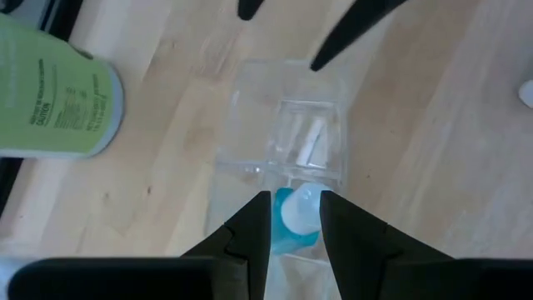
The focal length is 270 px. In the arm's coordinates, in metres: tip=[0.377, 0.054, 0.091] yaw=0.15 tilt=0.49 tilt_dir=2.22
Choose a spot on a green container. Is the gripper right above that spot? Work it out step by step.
Green container: at (62, 95)
Spot straight below the gripper: (297, 197)
Error right in the image ≈ -0.181 m
Error up in the image ≈ 0.069 m
Image right, in the arm's axes = (cos(yaw), sin(yaw)) = (cos(0.15), sin(0.15)) = (0.989, 0.149)
Image up, in the arm's axes = (-sin(yaw), cos(yaw)) = (-0.149, 0.989)
Move = error right · image right + error up · image up = -0.181 · (0.989, 0.149) + 0.069 · (-0.149, 0.989) = (-0.189, 0.041) m
Goal = tip + move = (0.377, 0.054) + (-0.189, 0.041) = (0.188, 0.095) m
Length of the move = √((-0.189)² + 0.041²) = 0.193 m
Lined up (within 0.02 m)? 0.193 ≥ 0.02, so no
